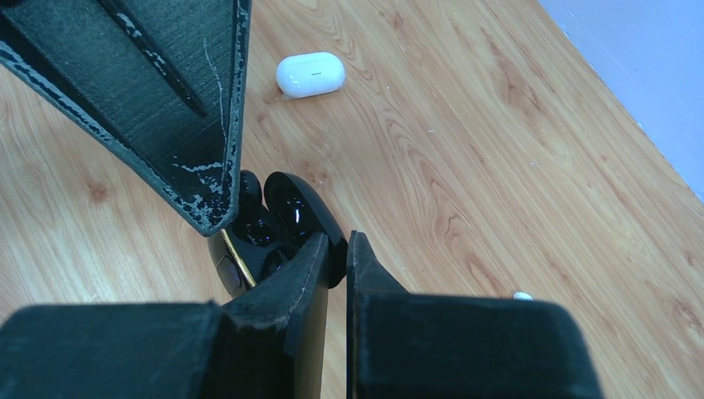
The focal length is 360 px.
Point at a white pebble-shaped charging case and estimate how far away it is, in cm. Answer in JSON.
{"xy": [309, 72], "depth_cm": 32.8}
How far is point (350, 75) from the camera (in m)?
0.371
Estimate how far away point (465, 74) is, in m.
0.418
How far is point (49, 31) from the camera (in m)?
0.078
